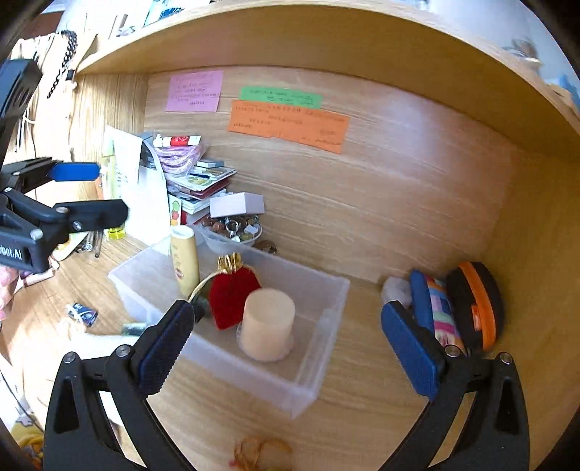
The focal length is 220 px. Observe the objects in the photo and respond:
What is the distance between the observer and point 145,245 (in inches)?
14.92

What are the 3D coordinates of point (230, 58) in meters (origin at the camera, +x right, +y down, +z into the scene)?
(-0.087, -0.287, 0.256)

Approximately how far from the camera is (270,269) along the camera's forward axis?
305 mm

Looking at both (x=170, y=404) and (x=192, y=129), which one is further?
(x=192, y=129)

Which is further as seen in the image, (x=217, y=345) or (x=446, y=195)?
(x=446, y=195)

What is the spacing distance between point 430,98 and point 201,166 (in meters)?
0.394

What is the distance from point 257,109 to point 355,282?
357mm

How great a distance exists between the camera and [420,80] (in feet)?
0.622

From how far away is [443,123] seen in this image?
0.804ft

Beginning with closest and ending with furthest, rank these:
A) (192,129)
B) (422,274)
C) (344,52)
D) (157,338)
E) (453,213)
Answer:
(157,338) → (344,52) → (453,213) → (422,274) → (192,129)

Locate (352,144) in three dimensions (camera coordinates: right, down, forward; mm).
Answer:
(103, -152, 316)

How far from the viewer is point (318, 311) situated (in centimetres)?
30.7

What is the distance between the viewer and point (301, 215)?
39.7 cm

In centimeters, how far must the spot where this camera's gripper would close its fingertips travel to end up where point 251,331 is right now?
10.5

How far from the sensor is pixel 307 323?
30.0 cm

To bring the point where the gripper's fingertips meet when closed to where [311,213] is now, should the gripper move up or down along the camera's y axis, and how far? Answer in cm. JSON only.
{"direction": "up", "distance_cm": 8.6}

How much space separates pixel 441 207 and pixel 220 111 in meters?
0.426

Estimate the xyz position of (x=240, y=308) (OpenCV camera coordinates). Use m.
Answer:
(-0.056, 0.081, 0.262)

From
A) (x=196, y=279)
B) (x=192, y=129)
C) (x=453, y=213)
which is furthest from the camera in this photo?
(x=192, y=129)

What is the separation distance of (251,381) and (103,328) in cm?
21.6

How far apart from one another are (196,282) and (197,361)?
0.346 feet

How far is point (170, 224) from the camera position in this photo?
0.343 meters

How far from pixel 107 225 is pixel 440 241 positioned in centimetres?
44.0

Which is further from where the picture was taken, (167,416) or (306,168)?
(306,168)

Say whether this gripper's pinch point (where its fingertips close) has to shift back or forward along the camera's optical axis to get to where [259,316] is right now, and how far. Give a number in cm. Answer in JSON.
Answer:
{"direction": "forward", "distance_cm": 8.5}

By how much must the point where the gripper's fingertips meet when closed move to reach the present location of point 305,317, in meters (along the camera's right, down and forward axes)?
(0.026, 0.072, 0.178)

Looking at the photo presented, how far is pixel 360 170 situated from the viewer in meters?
0.330
